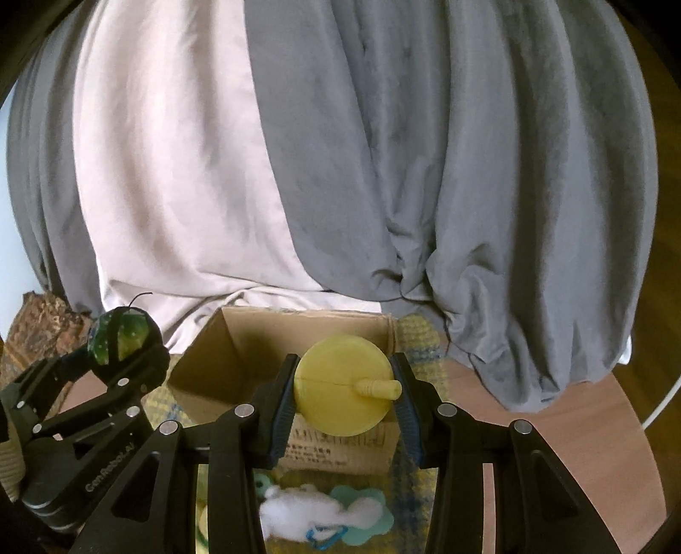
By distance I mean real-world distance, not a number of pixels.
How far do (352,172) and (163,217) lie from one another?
1.122ft

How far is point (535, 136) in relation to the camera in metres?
0.243

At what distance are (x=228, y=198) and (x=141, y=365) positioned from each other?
1.063 feet

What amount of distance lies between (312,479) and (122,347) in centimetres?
27.1

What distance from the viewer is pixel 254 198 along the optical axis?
420 millimetres

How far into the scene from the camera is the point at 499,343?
1.312ft

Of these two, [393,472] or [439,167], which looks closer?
[393,472]

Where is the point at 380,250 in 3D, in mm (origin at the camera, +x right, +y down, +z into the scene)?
(54, -63, 392)

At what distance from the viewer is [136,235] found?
32.5 centimetres

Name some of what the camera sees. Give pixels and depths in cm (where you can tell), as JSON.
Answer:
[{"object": "round yellow toy", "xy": [343, 384], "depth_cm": 9.1}, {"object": "wooden table", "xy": [592, 440]}, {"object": "ball", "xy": [121, 339], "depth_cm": 11.3}]

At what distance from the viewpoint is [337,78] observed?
9.62 inches

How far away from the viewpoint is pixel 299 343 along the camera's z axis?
34.6cm

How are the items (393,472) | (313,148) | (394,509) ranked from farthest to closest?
(313,148) > (393,472) > (394,509)

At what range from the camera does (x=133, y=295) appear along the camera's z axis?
1.267ft

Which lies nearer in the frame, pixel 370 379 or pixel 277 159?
pixel 370 379

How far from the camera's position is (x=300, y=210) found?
415mm

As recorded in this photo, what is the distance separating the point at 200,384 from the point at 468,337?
42.2 centimetres

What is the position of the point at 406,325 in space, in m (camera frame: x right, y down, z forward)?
(0.125, 0.066, 0.521)
